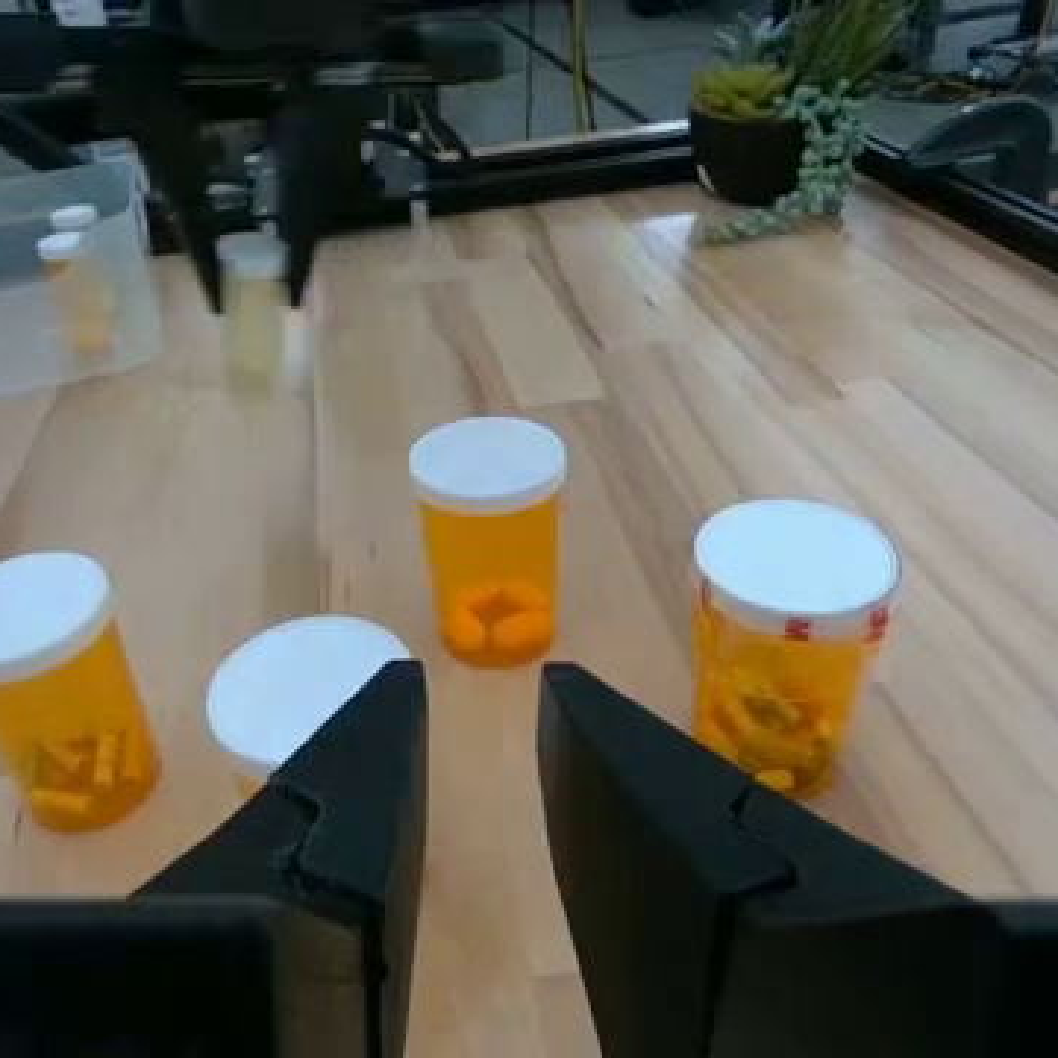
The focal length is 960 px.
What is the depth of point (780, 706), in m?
0.23
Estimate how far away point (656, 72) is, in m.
4.45
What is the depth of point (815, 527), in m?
0.23
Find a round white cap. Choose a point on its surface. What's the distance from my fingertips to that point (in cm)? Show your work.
Where the fingertips would meet: pixel (489, 697), depth ≈ 10.9 cm
Round white cap: pixel (307, 662), depth ≈ 20.5 cm
Ahead = object depth - fingertip depth = 20.5 - 10.9 = 9.6 cm
Right of the fingertips ≈ -3.0 cm
Down from the fingertips ≈ 0.9 cm
Total distance = √(ahead² + right² + down²) = √(9.6² + (-3.0)² + 0.9²) = 10.1 cm
